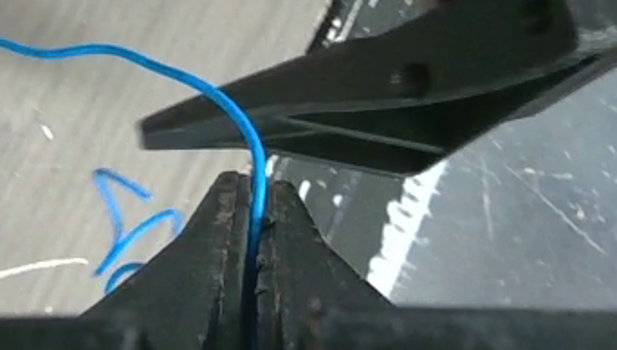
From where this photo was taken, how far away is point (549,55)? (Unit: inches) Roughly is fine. roughly 6 in
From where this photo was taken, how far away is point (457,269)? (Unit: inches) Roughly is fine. roughly 22 in
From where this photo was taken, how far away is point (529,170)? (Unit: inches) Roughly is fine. roughly 23 in
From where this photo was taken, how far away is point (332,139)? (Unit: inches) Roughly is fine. roughly 9 in
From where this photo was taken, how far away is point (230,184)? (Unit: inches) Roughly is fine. roughly 5 in
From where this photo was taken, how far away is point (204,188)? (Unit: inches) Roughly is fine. roughly 18 in
